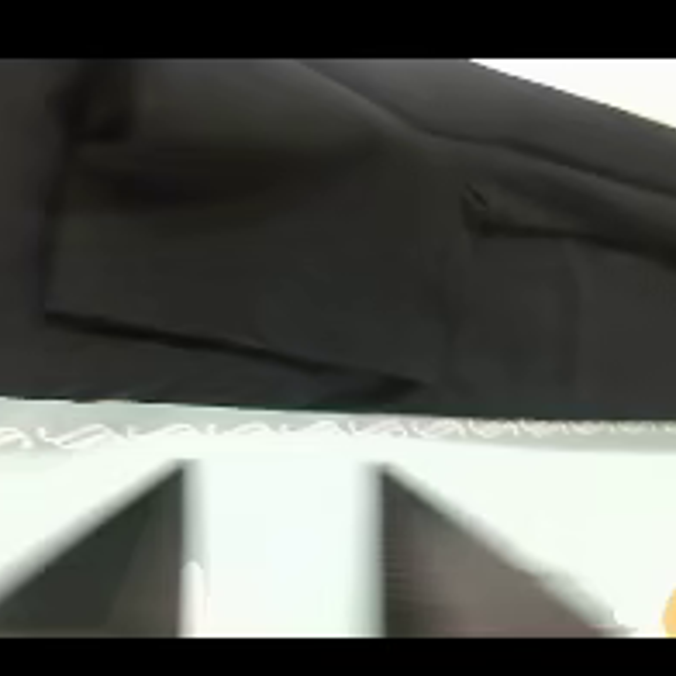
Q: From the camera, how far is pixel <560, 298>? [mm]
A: about 428 mm
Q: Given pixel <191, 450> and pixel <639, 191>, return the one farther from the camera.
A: pixel <639, 191>
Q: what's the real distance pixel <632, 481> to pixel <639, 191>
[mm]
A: about 156 mm
